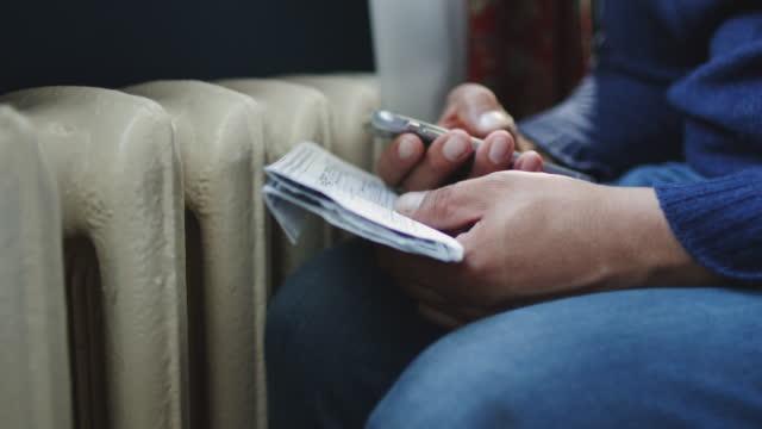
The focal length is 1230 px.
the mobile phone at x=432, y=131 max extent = 13.7 cm
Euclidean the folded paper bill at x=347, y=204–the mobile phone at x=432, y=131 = 13.3 cm
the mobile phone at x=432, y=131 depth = 73.0 cm
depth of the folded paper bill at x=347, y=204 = 61.4 cm
